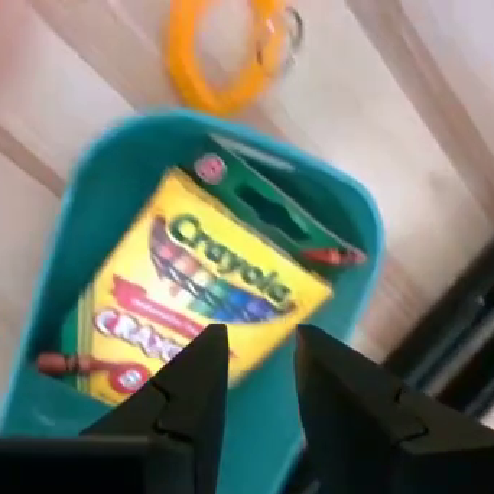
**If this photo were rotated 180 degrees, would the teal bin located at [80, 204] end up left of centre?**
no

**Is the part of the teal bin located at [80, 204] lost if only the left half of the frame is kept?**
no

